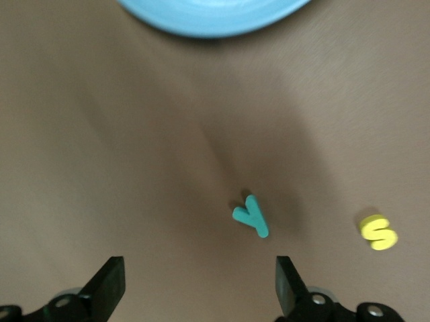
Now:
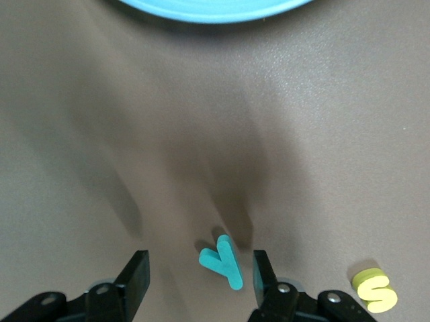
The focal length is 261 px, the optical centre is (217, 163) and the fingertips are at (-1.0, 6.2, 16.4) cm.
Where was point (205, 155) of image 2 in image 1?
[231, 134]
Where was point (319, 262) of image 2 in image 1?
[329, 212]
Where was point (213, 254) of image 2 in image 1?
[243, 210]
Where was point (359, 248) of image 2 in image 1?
[362, 199]
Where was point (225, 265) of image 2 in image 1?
[253, 218]
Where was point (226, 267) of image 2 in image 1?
[254, 220]
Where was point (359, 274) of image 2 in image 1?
[364, 220]
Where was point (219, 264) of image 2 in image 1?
[248, 218]
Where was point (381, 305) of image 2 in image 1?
[384, 243]
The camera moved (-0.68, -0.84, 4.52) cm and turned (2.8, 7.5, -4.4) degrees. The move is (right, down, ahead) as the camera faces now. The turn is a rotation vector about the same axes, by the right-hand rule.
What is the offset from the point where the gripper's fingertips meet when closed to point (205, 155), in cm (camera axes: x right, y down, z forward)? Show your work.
Match in image 1: (231, 134)
Lens distortion: small
With the camera's turn undone = (231, 134) rotated by (-2.8, -7.5, 4.4) degrees = (199, 147)
Disparity in y = 147 - 155 = -8 px, too small to triangulate
Depth by eye ≈ 15.3 cm
Right of the camera = (x - centre x) · depth / focal length = (205 - 217) · 15.3 / 261 = -0.7 cm
Down from the camera = (y - centre y) · depth / focal length = (155 - 163) · 15.3 / 261 = -0.5 cm
Offset = (right, down, depth) - fingertips = (-0.7, -0.5, 15.3) - (-1.0, 6.2, 16.4) = (0.3, -6.7, -1.1) cm
If I closed now, would that point be between the fingertips? no
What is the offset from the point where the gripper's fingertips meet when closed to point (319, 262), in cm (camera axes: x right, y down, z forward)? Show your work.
Match in image 1: (329, 212)
Lens distortion: small
With the camera's turn undone = (329, 212) rotated by (-2.8, -7.5, 4.4) degrees = (287, 230)
Disparity in x = 287 - 319 = -32 px
Pixels from centre = 287 - 217 = 70 px
Depth = (focal length · move right - pixels from centre · move ahead) / disparity = (261 · (-0.68) - 70 · 4.52) / (-32) = (-177.48 - 316.4) / (-32) = -493.88 / (-32) = 15.4 cm
Right of the camera = (x - centre x) · depth / focal length = (319 - 217) · 15.4 / 261 = 6.0 cm
Down from the camera = (y - centre y) · depth / focal length = (262 - 163) · 15.4 / 261 = 5.8 cm
Offset = (right, down, depth) - fingertips = (6.0, 5.8, 15.4) - (-1.0, 6.2, 16.4) = (7.0, -0.4, -1.0) cm
If I closed now, would that point be between the fingertips? no
